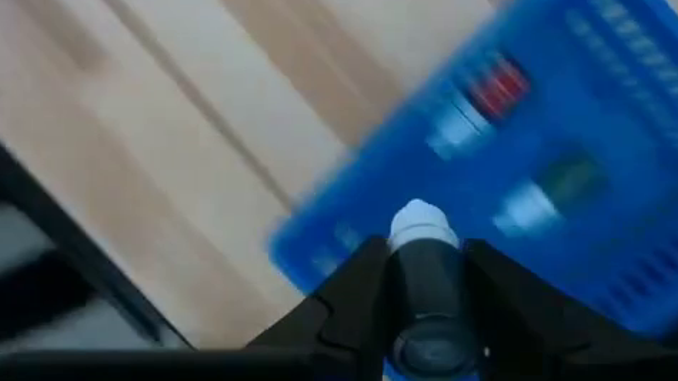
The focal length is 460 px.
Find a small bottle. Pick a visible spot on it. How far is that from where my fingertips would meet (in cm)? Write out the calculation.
Where the fingertips would meet: pixel (428, 257), depth ~ 10.9 cm
Small bottle: pixel (568, 183), depth ~ 20.5 cm
Forward = object depth - fingertip depth = 20.5 - 10.9 = 9.6 cm
Right of the fingertips ~ 7.2 cm
Down from the fingertips ~ -1.7 cm
Total distance = sqrt(forward**2 + right**2 + down**2) = sqrt(9.6**2 + 7.2**2 + (-1.7)**2) = 12.1 cm
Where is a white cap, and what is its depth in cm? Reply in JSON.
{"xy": [418, 223], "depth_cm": 10.8}
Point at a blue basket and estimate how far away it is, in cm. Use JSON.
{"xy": [631, 97], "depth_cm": 19.0}
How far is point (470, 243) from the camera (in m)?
0.10
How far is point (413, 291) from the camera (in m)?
0.09
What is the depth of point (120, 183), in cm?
24.0
